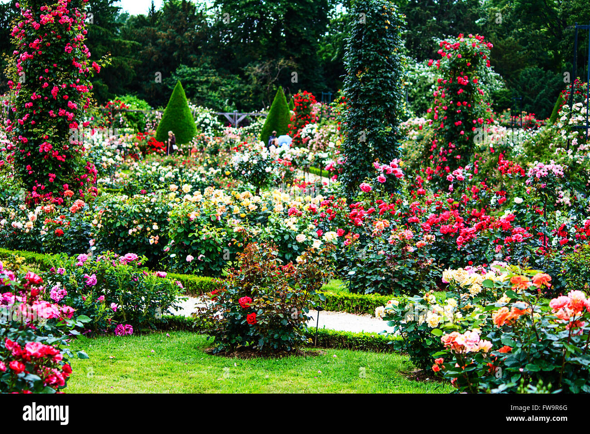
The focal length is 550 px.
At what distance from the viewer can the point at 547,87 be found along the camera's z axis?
2683 cm

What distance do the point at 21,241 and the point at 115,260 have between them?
3.41 metres

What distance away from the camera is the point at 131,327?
16.7 feet

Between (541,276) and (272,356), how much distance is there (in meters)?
2.48

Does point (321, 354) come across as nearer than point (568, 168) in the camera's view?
Yes

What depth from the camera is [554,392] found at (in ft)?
7.28

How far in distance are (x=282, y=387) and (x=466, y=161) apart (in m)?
7.60

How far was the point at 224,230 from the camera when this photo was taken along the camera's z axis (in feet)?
22.1

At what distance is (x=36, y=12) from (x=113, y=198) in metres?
3.62

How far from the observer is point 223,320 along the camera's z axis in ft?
15.0

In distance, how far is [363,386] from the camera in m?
3.80

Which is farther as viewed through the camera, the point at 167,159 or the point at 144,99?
the point at 144,99

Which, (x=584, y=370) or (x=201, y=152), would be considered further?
(x=201, y=152)

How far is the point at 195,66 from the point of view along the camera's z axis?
33.1 m

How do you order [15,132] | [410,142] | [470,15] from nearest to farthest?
[15,132] < [410,142] < [470,15]

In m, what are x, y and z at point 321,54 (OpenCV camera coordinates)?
(1.67, -10.23, 34.66)

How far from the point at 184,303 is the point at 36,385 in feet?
12.6

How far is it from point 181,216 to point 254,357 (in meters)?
2.78

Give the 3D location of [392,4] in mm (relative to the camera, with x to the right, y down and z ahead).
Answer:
(1633, -3551, 9203)

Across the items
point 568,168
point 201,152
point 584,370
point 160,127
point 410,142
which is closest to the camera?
point 584,370

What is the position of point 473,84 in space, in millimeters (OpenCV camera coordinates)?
(3314, -2464, 10227)

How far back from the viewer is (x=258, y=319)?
14.3ft

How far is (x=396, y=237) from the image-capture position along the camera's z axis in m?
6.14
